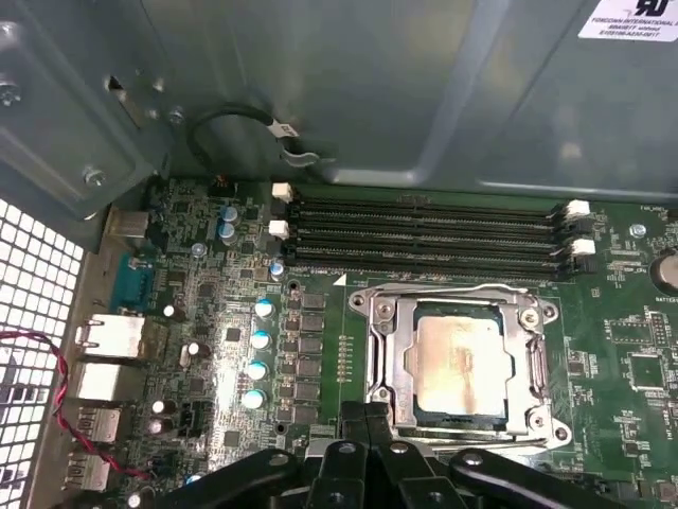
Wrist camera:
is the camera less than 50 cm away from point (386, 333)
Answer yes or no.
Yes.

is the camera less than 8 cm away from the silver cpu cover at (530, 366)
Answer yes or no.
No.

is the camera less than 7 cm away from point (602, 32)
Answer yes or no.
No.

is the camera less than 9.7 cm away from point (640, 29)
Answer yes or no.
No.

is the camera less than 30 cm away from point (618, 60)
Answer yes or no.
Yes.

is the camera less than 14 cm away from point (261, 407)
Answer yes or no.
No.

